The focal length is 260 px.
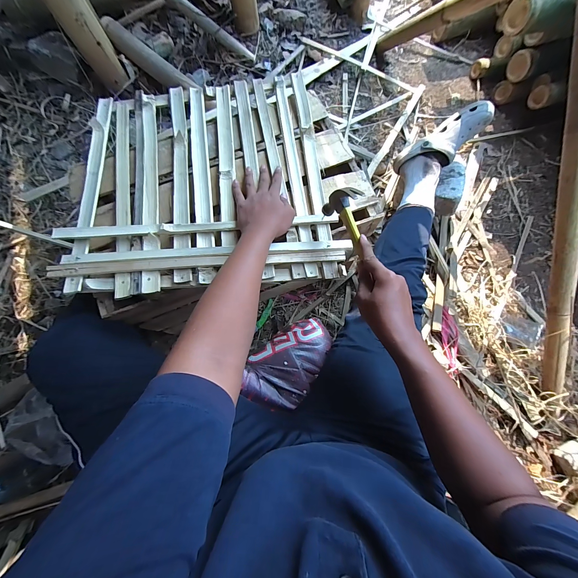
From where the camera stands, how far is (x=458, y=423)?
0.32 meters

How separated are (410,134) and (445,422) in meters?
1.04

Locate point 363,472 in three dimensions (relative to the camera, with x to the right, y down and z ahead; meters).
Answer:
(0.091, 0.225, 0.316)

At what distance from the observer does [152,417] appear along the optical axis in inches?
8.53

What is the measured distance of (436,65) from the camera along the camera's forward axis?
1079mm

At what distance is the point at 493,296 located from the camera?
0.86 m

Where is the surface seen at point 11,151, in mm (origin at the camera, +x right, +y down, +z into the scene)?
(-966, -478, 897)

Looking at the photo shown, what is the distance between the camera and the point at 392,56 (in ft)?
3.51

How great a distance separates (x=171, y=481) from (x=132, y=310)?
0.38m

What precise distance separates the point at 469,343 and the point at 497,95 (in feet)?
3.31

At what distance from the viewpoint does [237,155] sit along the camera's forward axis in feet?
1.84

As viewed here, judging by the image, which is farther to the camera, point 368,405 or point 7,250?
point 7,250

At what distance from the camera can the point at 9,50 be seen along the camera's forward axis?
981 millimetres

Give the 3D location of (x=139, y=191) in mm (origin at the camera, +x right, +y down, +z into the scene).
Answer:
(-305, -200, 526)

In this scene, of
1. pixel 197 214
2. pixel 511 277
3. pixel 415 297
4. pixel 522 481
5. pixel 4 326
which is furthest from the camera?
pixel 511 277

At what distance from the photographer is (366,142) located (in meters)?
0.98

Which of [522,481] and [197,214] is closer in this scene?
[522,481]

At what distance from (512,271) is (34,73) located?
186.0cm

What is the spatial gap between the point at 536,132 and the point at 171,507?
1.53m

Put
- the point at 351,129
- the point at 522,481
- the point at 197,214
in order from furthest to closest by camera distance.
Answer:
the point at 351,129
the point at 197,214
the point at 522,481

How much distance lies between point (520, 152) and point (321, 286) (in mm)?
953

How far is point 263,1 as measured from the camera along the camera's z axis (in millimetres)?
1034

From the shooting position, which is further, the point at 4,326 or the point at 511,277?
the point at 511,277
